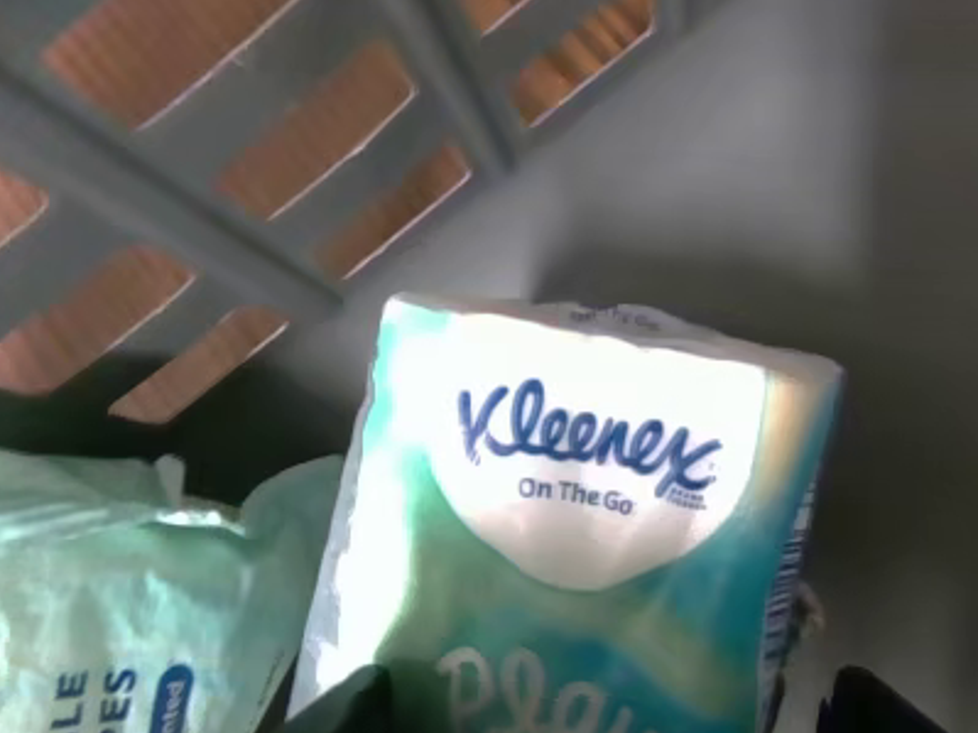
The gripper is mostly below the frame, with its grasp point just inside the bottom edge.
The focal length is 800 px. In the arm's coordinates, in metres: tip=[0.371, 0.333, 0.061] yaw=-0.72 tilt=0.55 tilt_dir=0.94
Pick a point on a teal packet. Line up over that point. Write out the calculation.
Teal packet: at (562, 567)
Going straight down, the gripper lands at: (595, 714)
Offset right in the picture ≈ -0.002 m
Offset up in the picture ≈ 0.018 m
Picture right, in the arm's axes = (cos(yaw), sin(yaw)) = (cos(-0.72), sin(-0.72)) = (0.752, -0.659)
Picture up, in the arm's axes = (-sin(yaw), cos(yaw)) = (0.659, 0.752)
Move = offset right × picture right + offset up × picture up = -0.002 × (0.752, -0.659) + 0.018 × (0.659, 0.752) = (0.010, 0.015) m
New position = tip + move = (0.371, 0.333) + (0.010, 0.015) = (0.381, 0.348) m
Distance to move = √(0.010² + 0.015²) = 0.018 m
Already lined up (within 0.02 m)? 0.018 < 0.02, so yes
